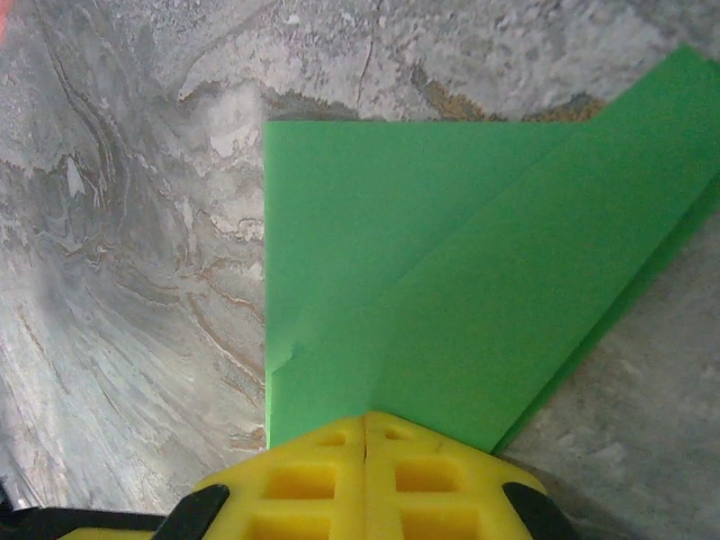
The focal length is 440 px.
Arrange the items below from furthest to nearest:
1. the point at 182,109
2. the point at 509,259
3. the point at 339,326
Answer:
1. the point at 182,109
2. the point at 339,326
3. the point at 509,259

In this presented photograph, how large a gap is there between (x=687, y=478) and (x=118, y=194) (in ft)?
0.600

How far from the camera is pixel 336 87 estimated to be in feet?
0.276

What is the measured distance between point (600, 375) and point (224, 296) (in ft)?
0.325

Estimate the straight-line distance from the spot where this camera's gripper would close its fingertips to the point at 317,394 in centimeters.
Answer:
1.6

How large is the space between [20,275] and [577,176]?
0.386 m

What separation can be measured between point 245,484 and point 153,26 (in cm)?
12.7

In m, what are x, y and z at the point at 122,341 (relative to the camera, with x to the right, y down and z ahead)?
(-0.108, 0.032, 0.197)

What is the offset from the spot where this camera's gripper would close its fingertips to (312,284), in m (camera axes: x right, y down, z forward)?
(-0.012, -0.032, 0.004)

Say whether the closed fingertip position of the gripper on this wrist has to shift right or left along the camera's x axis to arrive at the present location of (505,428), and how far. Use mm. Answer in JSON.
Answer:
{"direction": "right", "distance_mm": 22}

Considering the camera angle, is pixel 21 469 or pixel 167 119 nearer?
pixel 167 119

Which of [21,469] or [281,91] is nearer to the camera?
[281,91]

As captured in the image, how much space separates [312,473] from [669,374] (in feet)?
0.176

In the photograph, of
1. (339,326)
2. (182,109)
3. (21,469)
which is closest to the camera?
(339,326)

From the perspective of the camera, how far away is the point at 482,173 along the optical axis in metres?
0.066

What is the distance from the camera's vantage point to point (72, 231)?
0.705ft

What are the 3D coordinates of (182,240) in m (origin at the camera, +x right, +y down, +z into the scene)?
(-0.056, -0.010, 0.138)

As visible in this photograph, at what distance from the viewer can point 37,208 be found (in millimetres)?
253

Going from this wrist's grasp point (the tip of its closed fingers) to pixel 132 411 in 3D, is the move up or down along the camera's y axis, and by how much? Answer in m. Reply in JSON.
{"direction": "down", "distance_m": 0.031}

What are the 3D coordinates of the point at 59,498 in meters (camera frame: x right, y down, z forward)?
(-0.277, 0.209, 0.399)

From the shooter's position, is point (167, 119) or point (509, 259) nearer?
point (509, 259)

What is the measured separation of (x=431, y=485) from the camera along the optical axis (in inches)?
2.85

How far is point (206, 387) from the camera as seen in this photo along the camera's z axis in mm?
147

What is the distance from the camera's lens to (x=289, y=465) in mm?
71

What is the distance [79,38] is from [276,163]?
0.411 ft

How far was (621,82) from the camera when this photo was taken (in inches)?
2.11

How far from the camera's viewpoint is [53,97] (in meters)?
0.196
